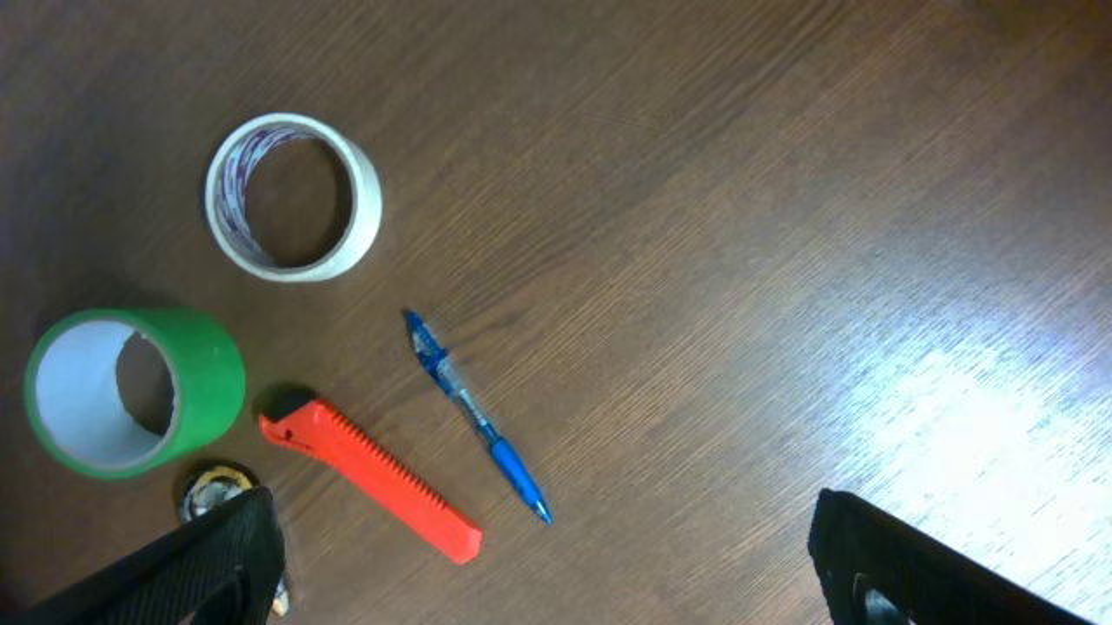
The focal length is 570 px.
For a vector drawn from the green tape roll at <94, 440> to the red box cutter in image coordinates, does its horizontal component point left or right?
right
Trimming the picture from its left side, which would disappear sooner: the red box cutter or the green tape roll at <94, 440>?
the green tape roll
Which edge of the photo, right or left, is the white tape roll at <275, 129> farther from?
right
